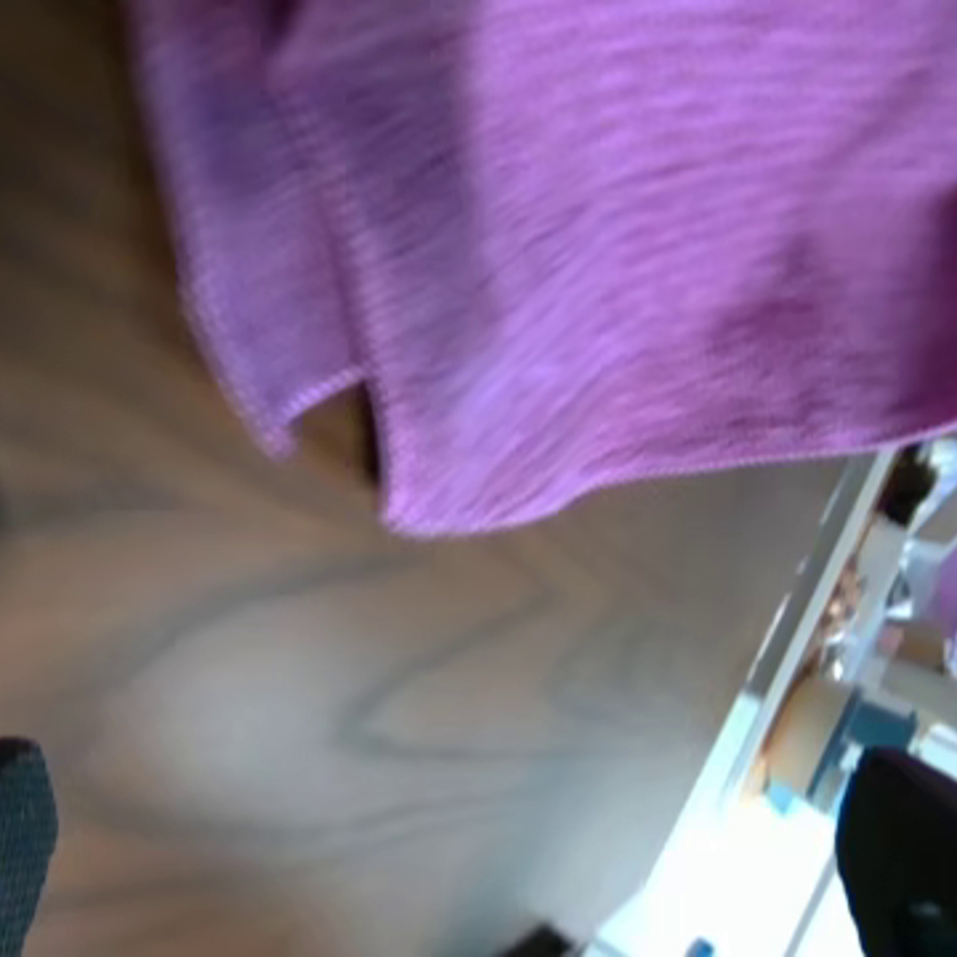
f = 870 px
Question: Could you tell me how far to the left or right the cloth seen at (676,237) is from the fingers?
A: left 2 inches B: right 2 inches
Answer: B: right 2 inches

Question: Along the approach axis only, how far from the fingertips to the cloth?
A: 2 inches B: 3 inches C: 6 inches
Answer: C: 6 inches

